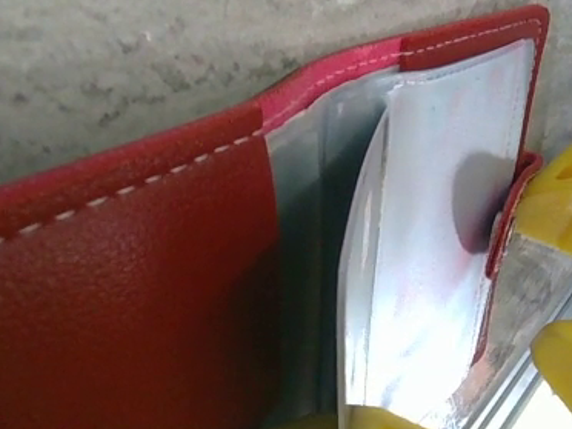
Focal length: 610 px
Which one is closer to the lens, the surface at column 272, row 415 or the surface at column 45, row 262, in this image?
the surface at column 45, row 262
how far away is the surface at column 377, row 192 from the camera in this shot
4.3 inches
Of the surface at column 468, row 254 and the surface at column 346, row 99, which one is farther from the camera?
the surface at column 468, row 254
Estimate how far from the lens the surface at column 468, row 216 is.
5.6 inches
Depth of the surface at column 357, row 197 from the viewer?
3.8 inches
